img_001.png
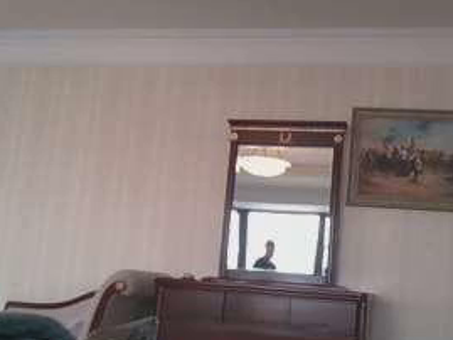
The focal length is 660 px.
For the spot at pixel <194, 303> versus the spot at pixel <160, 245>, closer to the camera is the spot at pixel <194, 303>.
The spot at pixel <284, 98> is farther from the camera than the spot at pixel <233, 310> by 0.6 metres.
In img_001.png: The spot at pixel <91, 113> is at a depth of 4.5 metres.
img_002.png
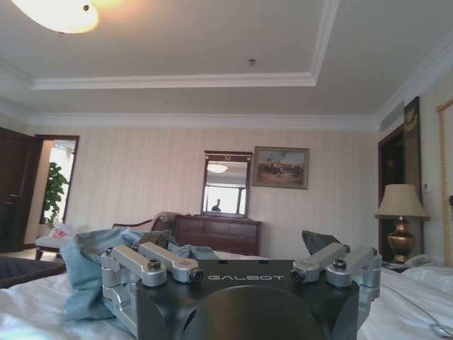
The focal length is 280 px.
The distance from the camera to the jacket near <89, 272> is 0.7 metres.
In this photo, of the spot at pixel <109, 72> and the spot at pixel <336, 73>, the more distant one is the spot at pixel <109, 72>.
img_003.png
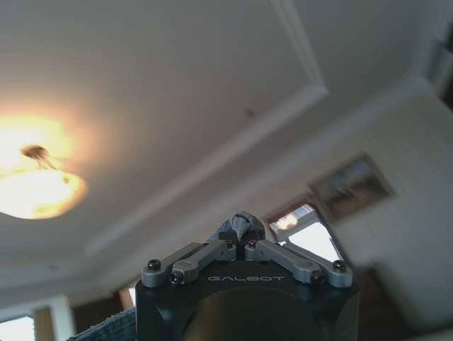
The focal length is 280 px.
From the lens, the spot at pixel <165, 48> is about 1.7 metres away.
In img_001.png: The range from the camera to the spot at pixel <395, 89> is 4.0 metres.
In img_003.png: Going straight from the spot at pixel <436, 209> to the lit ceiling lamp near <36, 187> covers 3.7 metres.
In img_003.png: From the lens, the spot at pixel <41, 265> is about 3.6 metres away.
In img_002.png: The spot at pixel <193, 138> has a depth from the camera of 4.4 metres.
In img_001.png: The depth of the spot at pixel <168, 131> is 4.3 metres.
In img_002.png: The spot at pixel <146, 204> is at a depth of 4.4 metres.
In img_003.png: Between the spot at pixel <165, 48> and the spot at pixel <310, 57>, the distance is 1.2 metres.
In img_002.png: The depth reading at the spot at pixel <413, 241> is 2.4 metres.
